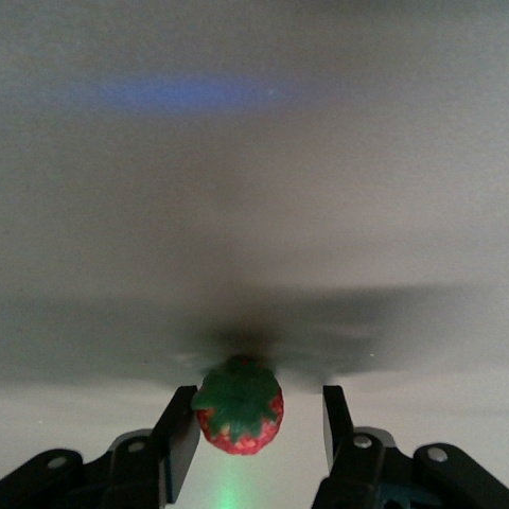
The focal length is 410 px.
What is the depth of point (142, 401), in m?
0.182
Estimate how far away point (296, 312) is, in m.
0.137
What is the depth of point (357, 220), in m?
0.108
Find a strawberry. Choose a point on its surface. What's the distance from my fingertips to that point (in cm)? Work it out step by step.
Where the fingertips would meet: at (260, 405), depth ≈ 16.4 cm
Strawberry: at (237, 403), depth ≈ 14.0 cm
Forward = object depth − fingertip depth = 14.0 − 16.4 = -2.4 cm
Right of the fingertips ≈ -0.7 cm
Down from the fingertips ≈ -0.9 cm
Total distance = √(forward² + right² + down²) = √((-2.4)² + (-0.7)² + (-0.9)²) = 2.7 cm
